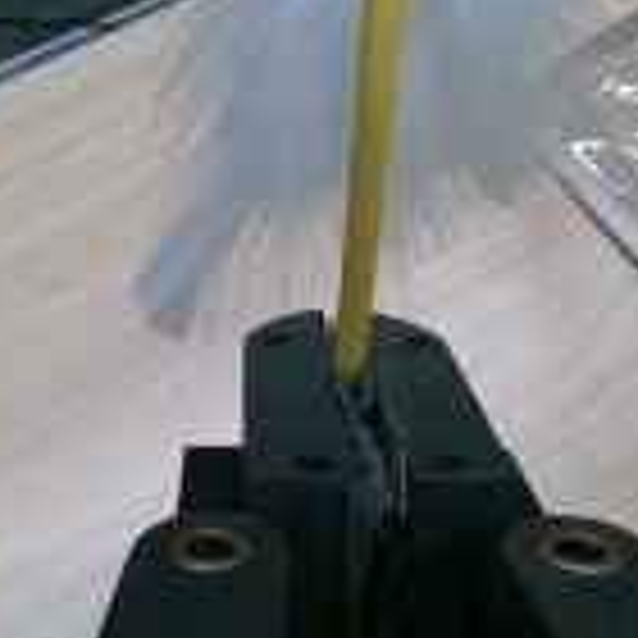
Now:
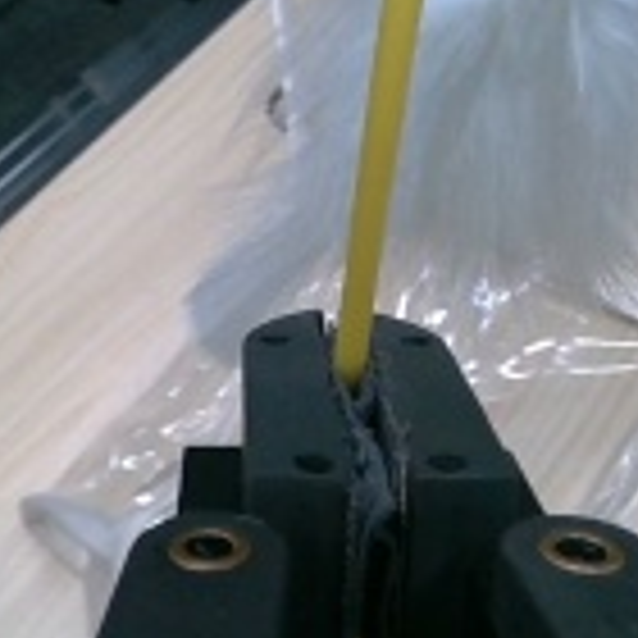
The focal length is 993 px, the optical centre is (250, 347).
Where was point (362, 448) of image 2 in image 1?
on the gripper
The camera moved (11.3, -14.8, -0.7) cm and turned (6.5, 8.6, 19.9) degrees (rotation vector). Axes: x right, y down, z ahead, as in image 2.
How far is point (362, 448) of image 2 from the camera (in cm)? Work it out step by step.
In image 1: it moves with the camera, so can't triangulate
Estimated depth ≈ 9.8 cm
